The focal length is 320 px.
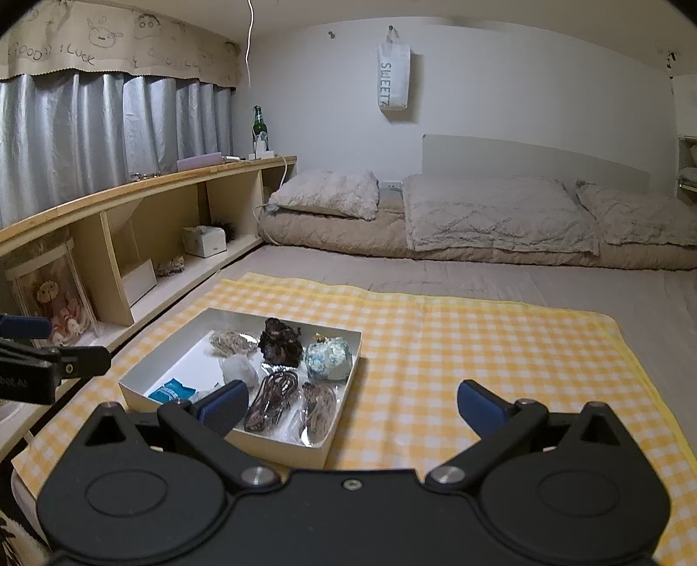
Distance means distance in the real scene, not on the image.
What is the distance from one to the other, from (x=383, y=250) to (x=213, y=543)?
1010 millimetres

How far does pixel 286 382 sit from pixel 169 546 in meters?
0.437

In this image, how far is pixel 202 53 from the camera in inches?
36.42

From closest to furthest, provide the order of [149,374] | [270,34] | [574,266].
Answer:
[149,374] → [574,266] → [270,34]

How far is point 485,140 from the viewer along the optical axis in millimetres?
1148

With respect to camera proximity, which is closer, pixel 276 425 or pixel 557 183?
pixel 276 425

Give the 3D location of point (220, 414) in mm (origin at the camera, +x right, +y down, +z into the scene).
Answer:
(-48, 40, 103)

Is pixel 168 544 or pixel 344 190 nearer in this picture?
pixel 168 544

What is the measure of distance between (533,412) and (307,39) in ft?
5.174

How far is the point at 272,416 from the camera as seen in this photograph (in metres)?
0.401

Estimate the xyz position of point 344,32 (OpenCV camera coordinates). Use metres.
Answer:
(-0.049, -1.167, 1.032)

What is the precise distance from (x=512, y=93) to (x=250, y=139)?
47.13 inches

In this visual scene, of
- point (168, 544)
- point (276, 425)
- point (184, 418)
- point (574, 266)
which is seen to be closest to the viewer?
point (168, 544)

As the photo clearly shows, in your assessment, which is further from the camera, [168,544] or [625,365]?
[625,365]

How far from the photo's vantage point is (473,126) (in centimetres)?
113.6

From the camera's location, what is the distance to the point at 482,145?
116.2 centimetres

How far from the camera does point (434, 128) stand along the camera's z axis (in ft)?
3.857

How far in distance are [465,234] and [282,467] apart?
0.875 meters

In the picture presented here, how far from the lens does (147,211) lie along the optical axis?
812 millimetres

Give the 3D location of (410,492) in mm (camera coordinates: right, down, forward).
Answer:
(10, 35, 52)

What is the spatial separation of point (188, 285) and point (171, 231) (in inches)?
13.37

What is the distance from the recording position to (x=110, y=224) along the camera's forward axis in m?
0.586

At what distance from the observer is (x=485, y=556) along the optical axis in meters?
0.035
